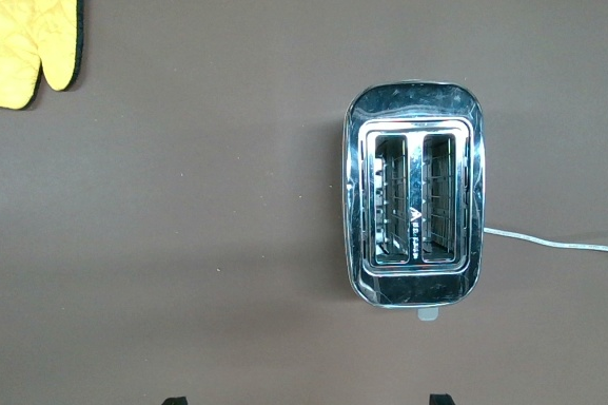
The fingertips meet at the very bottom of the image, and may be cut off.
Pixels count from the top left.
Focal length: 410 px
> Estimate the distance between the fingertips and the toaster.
roughly 0.327 meters
